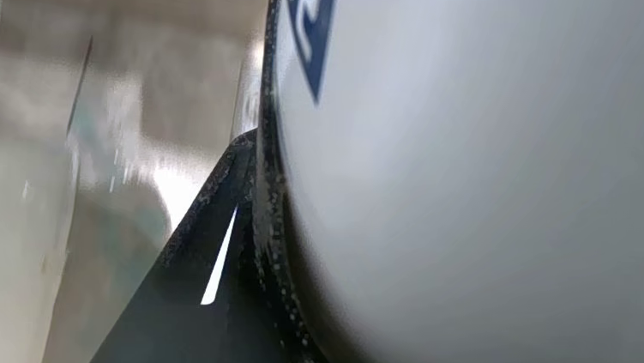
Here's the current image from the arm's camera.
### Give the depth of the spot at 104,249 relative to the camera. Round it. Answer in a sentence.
The spot at 104,249 sits 54 centimeters from the camera.

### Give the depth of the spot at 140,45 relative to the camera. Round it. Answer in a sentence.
The spot at 140,45 sits 62 centimeters from the camera.

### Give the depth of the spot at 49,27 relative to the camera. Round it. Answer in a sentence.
The spot at 49,27 sits 60 centimeters from the camera.

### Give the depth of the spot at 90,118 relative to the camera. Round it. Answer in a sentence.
The spot at 90,118 sits 58 centimeters from the camera.

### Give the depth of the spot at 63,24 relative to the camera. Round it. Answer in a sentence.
The spot at 63,24 sits 60 centimeters from the camera.

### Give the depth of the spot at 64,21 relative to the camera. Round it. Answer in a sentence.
The spot at 64,21 sits 60 centimeters from the camera.

